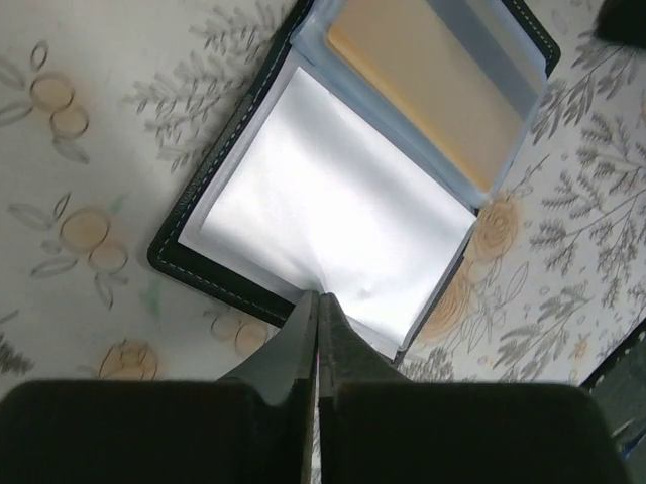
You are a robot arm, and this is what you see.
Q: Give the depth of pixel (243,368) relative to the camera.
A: 8.4 centimetres
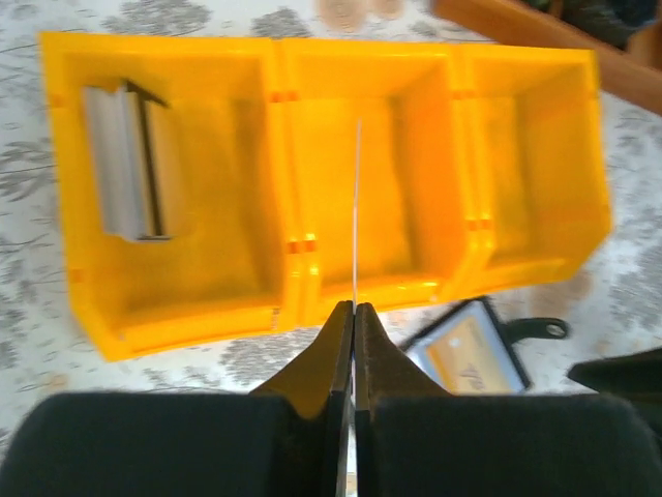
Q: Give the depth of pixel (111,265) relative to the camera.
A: 27.3 centimetres
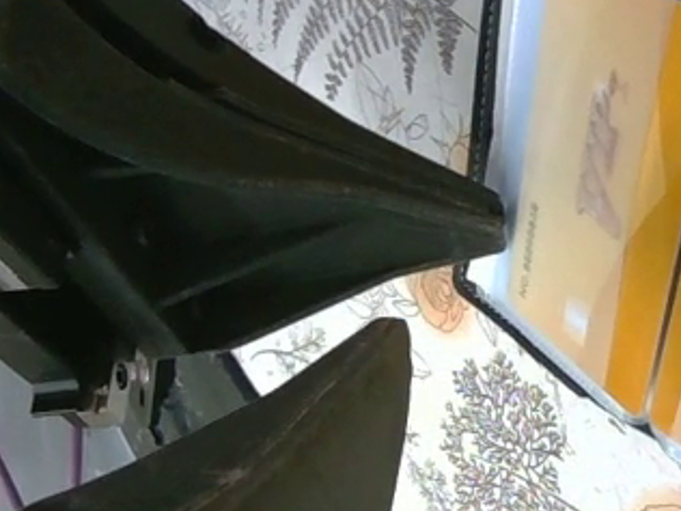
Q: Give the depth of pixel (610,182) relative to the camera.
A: 18.8 centimetres
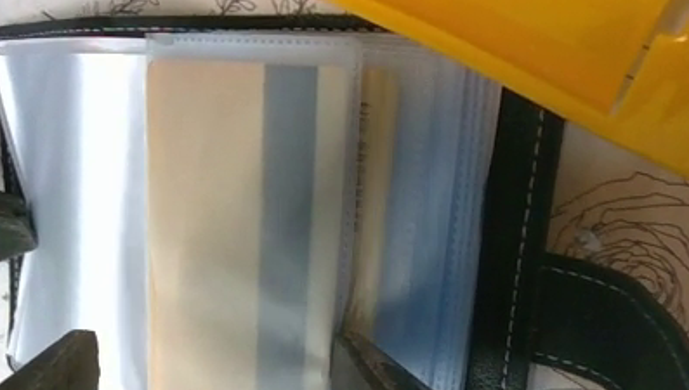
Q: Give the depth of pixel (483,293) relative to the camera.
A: 14.8 centimetres
